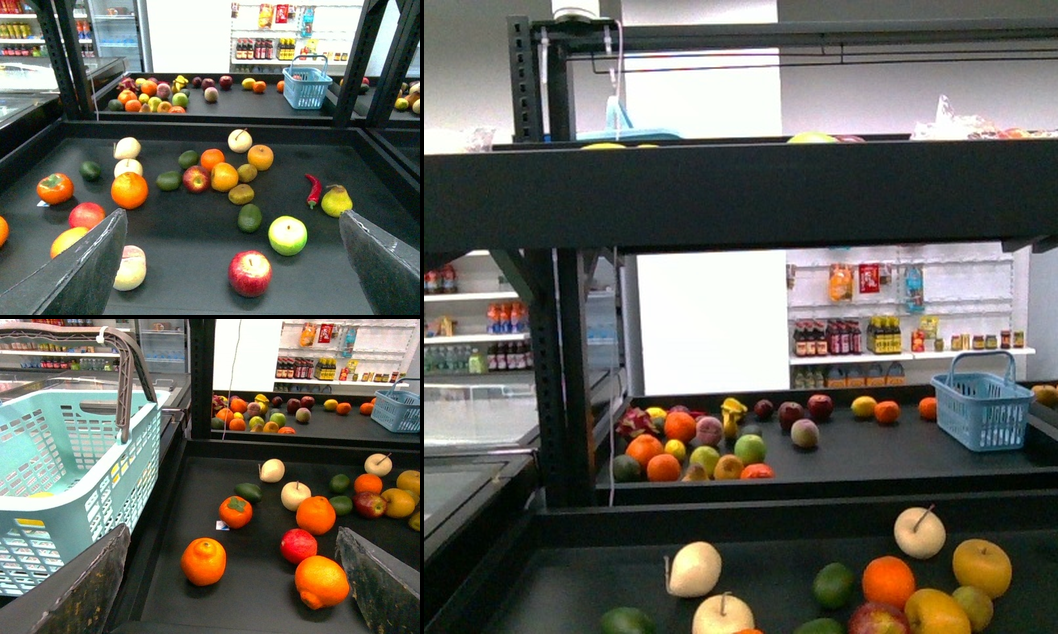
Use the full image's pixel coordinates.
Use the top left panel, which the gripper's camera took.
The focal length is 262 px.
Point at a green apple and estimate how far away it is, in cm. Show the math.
Location: (288, 235)
Opposite edges: (269, 226), (305, 245)
Span in the image = √((305 − 269)² + (245 − 226)²) = 41 px
Physical span ≈ 8.6 cm
Distance from the camera = focal length × physical span ÷ span in the image = 262 × 8.6 ÷ 41 = 55.0 cm
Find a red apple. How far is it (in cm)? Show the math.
Location: (249, 271)
Opposite edges: (241, 295), (257, 252)
Span in the image = √((257 − 241)² + (295 − 252)²) = 46 px
Physical span ≈ 8.7 cm
Distance from the camera = focal length × physical span ÷ span in the image = 262 × 8.7 ÷ 46 = 49.6 cm
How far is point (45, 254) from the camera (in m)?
0.592
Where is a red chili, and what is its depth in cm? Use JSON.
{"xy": [314, 189], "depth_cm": 76.4}
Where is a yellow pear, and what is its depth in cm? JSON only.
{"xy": [336, 200], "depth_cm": 68.1}
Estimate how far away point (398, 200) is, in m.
0.747
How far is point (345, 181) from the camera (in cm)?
83.2
